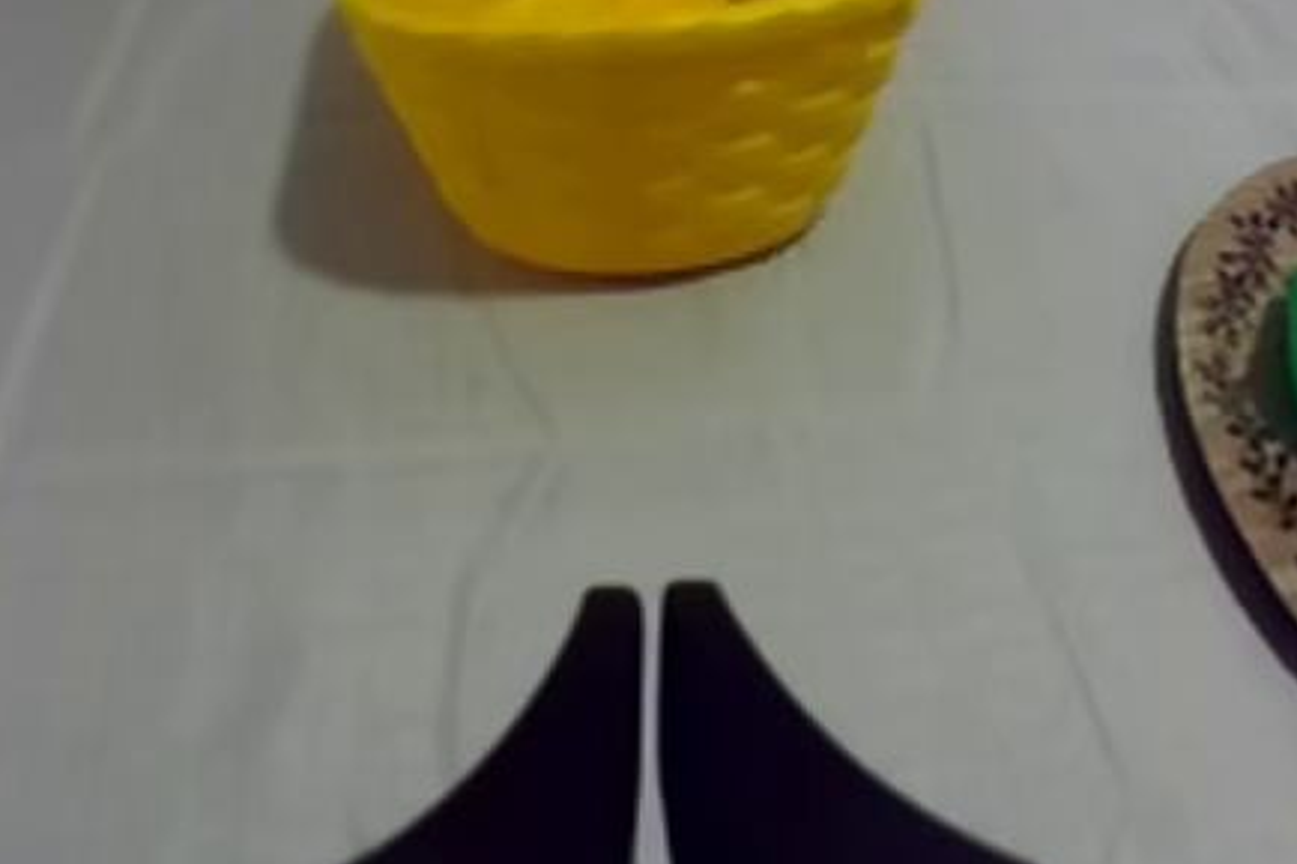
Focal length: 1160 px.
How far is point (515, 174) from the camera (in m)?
0.361
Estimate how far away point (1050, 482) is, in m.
0.344
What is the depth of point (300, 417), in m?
0.372
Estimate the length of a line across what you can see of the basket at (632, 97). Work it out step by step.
Actual span ~ 16.7 cm
Edges: (363, 59), (895, 59)
Span in the image = 895 - 363 = 532 px
